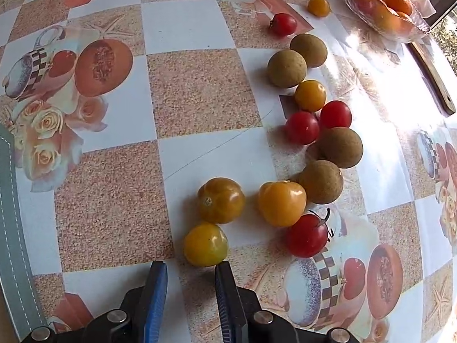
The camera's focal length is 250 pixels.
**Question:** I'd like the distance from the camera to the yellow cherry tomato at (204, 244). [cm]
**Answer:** 11.3 cm, roughly.

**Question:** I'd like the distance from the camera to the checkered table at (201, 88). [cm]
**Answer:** 14.6 cm, roughly.

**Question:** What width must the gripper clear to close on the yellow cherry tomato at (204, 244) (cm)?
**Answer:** I'd put it at 2.1 cm.

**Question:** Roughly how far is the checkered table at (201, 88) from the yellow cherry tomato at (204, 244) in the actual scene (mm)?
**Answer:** I'd say 96 mm.

